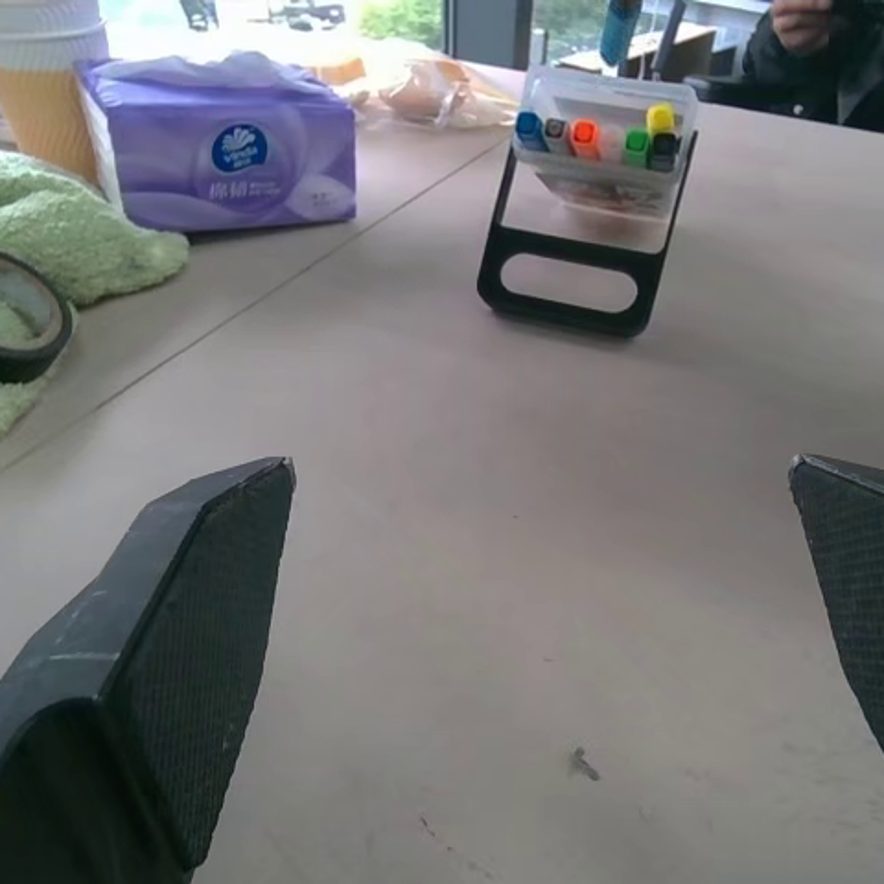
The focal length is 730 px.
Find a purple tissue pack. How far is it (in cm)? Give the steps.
Position in the image: (238, 142)
Opposite edges: (214, 63), (225, 229)
Size in the image = √((225 - 214)² + (229 - 63)²) = 166 px
Real size ≈ 7.7 cm
Distance from the camera = focal length · real size / size in the image = 730 · 7.7 / 166 = 33.9 cm
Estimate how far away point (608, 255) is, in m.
0.294
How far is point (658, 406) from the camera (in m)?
0.270
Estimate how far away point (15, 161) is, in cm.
31.1
